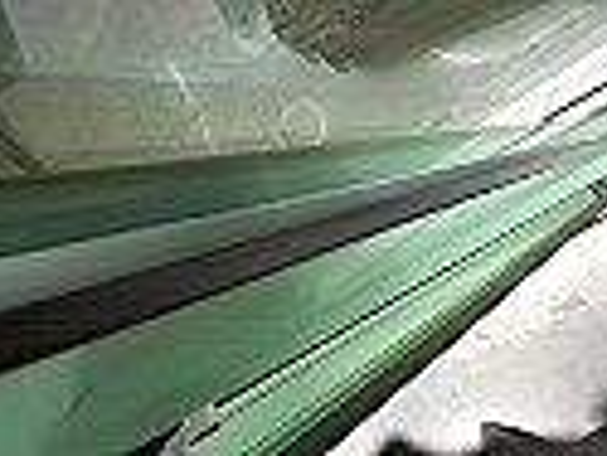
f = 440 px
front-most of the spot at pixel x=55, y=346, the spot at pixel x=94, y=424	the spot at pixel x=55, y=346
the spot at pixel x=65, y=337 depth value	13.1 centimetres
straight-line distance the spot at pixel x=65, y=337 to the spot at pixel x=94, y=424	4.3 centimetres
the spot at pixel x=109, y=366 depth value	14.8 centimetres
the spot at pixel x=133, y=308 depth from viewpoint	15.1 centimetres
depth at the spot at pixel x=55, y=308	13.5 centimetres
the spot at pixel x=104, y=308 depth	14.5 centimetres
